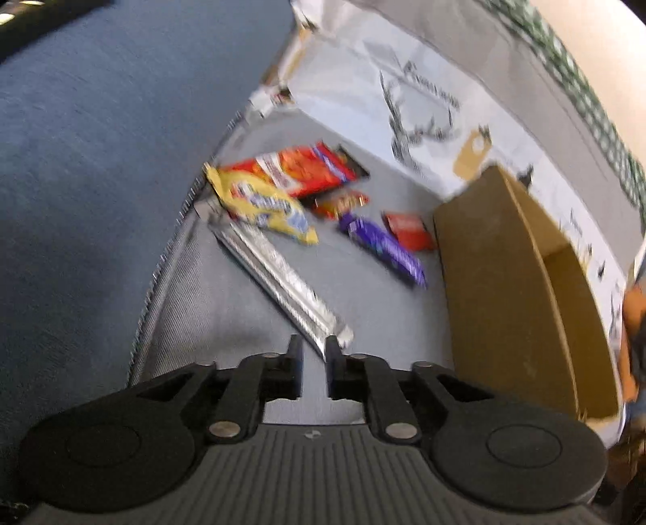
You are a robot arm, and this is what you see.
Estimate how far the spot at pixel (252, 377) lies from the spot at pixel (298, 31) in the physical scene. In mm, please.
423 mm
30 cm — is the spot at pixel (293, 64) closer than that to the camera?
No
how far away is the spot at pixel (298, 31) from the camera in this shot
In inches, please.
12.4 in
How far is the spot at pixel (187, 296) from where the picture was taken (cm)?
18.9 cm
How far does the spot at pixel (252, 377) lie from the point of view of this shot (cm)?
8.4 cm
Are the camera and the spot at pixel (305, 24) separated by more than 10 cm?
Yes
